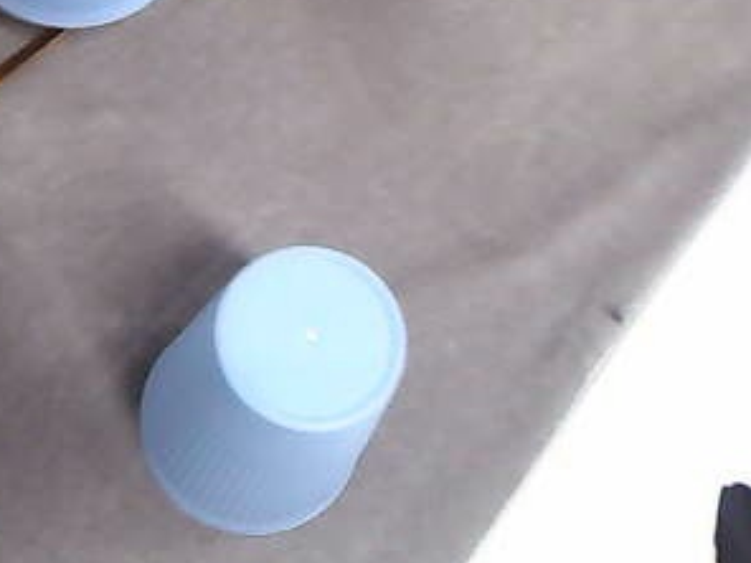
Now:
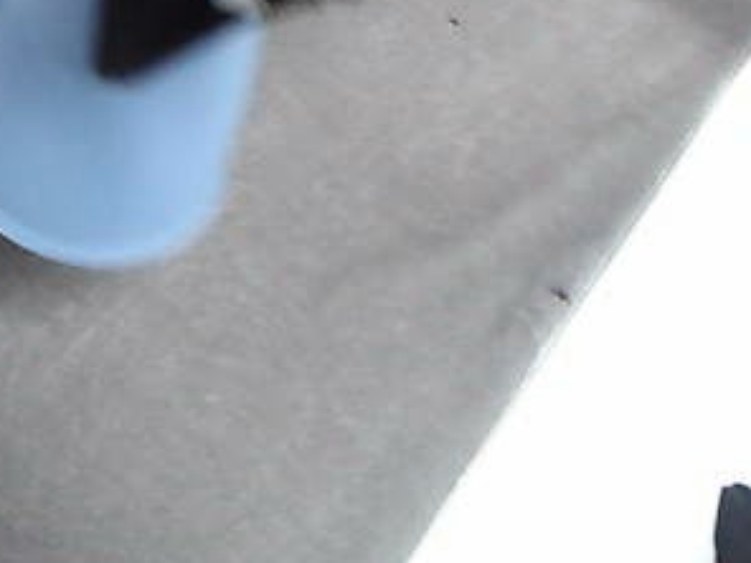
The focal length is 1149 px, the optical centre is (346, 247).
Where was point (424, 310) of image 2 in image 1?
[476, 329]
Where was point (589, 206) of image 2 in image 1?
[653, 215]
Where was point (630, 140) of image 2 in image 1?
[701, 139]
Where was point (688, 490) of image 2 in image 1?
hidden
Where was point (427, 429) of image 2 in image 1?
[471, 461]
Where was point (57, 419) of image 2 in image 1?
[102, 441]
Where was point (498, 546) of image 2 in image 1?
out of view
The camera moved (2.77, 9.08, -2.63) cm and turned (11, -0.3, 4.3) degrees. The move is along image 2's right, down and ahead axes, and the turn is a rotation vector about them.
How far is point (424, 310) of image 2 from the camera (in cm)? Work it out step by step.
Same point in image 1: (476, 329)
Lens distortion: small
With the camera's turn undone = (476, 329) rotated by (-11, 0.3, -4.3) degrees = (501, 546)
Shift in y = 546 − 310 = 236 px
Pixels from centre = 546 − 247 = 299 px
Depth = (focal length × move down − pixels from centre × move ahead) ÷ shift = (1149 × 9.08 − 299 × (-2.63)) ÷ 236 = (10432.92 − (-786.37)) ÷ 236 = 11219.29 ÷ 236 = 47.5 cm
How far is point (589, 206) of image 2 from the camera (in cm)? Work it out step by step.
Same point in image 1: (653, 215)
Lens distortion: small
With the camera's turn undone = (653, 215) rotated by (-11, 0.3, -4.3) degrees = (668, 414)
Shift in y = 414 − 206 = 208 px
Pixels from centre = 414 − 247 = 167 px
Depth = (focal length × move down − pixels from centre × move ahead) ÷ shift = (1149 × 9.08 − 167 × (-2.63)) ÷ 208 = (10432.92 − (-439.21)) ÷ 208 = 10872.13 ÷ 208 = 52.3 cm
